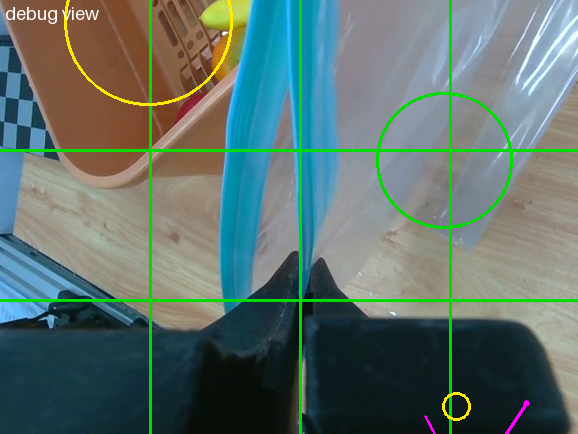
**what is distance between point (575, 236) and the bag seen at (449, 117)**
They're about 13.3 cm apart.

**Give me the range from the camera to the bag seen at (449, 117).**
Its depth is about 31.2 cm.

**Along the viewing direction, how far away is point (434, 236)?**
Maybe 32.5 cm.

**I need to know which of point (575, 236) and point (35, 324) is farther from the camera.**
Point (35, 324) is the more distant one.

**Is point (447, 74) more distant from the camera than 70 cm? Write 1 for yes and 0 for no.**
0

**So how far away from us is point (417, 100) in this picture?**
The camera is 31.4 cm from point (417, 100).

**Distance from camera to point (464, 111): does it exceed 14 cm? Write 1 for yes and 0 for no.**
1

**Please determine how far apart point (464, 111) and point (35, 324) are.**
They're about 56.1 cm apart.

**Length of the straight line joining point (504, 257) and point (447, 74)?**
My estimate is 15.6 cm.

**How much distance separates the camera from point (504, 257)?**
Close to 29.7 cm.

